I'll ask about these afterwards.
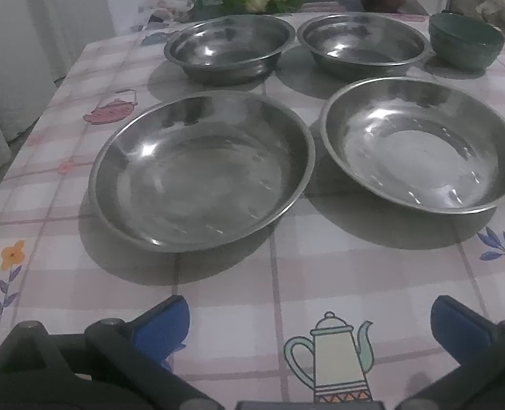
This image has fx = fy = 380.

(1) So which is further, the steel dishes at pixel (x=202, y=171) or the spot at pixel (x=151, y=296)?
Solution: The steel dishes at pixel (x=202, y=171).
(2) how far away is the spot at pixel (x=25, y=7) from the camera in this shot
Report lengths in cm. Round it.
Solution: 123cm.
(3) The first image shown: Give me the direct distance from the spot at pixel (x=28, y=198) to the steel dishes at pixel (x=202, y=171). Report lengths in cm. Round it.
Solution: 20cm.
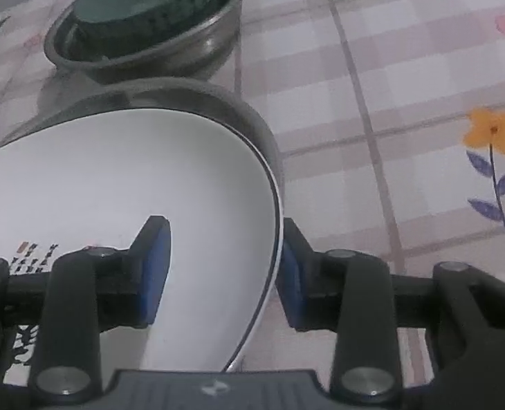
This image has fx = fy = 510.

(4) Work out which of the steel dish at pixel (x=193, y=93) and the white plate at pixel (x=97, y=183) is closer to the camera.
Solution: The white plate.
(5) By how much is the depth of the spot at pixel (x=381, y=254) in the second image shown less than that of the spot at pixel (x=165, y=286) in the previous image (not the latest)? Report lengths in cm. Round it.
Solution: 5cm.
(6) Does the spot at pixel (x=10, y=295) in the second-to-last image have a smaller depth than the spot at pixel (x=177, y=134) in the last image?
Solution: No.
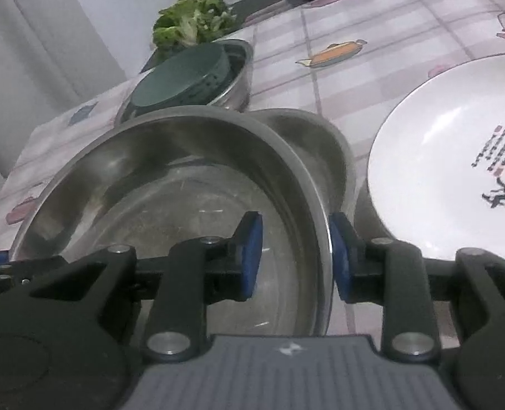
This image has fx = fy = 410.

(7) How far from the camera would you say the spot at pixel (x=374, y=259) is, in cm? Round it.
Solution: 10cm.
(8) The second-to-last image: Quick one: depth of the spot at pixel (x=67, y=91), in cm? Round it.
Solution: 39cm.
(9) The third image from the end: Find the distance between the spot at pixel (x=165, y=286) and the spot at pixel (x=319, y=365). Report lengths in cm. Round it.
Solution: 13cm.
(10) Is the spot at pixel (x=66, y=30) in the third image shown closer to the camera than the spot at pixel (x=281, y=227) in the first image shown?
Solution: No.
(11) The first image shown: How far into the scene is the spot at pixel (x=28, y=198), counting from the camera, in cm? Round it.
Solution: 36cm.
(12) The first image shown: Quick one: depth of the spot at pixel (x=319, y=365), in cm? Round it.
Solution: 22cm.
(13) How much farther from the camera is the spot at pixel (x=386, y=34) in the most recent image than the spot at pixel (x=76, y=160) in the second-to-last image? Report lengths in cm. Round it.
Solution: 19cm.
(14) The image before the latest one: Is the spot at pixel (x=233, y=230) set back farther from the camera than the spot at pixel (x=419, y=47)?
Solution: No.
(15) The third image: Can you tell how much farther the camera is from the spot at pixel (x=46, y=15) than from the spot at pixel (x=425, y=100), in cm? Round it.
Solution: 134cm.
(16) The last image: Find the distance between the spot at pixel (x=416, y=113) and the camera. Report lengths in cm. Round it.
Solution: 26cm.
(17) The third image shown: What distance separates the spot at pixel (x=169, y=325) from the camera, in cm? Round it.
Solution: 7cm.
